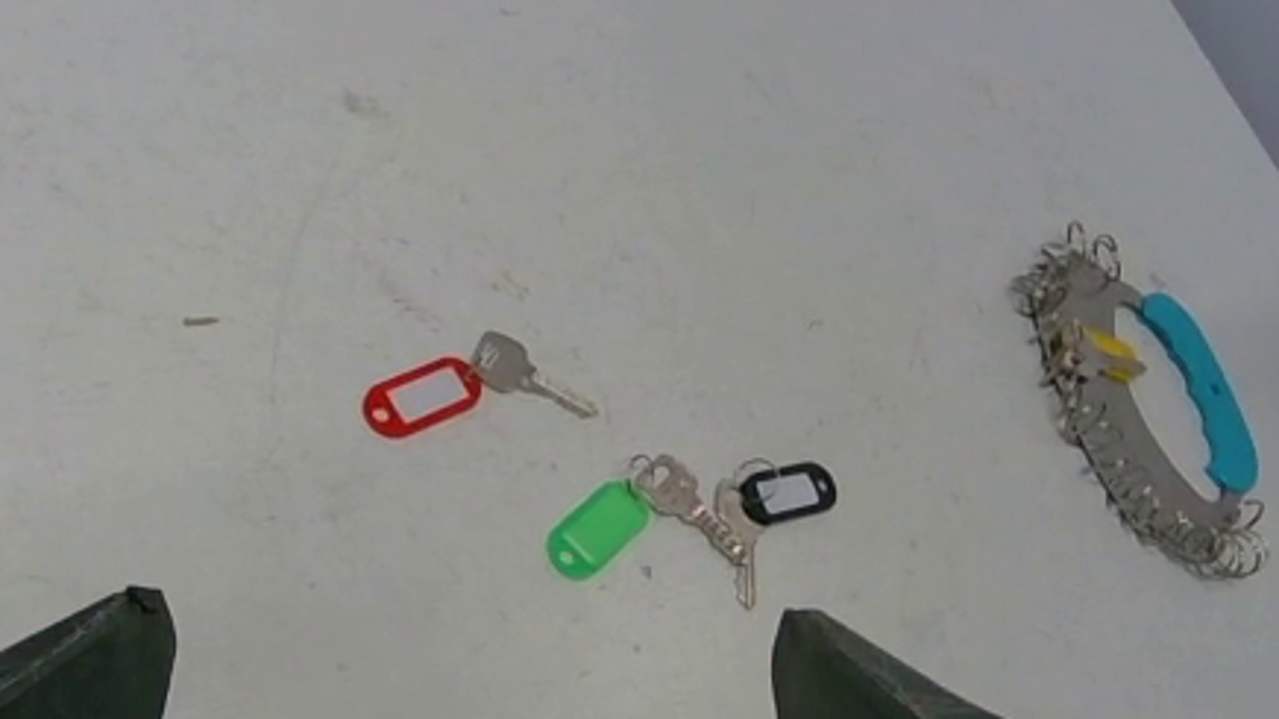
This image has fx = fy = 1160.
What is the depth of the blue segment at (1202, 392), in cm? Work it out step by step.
Physical size ≈ 11.5 cm
Edges: (1161, 295), (1245, 492)
Apparent size = √((1245 - 1161)² + (492 - 295)²) = 214 px
Distance from the camera = focal length × physical size / apparent size = 1160 × 11.5 / 214 = 62.3 cm
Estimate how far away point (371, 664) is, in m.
0.379
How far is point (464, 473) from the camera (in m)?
0.421
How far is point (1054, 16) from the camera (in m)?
0.710
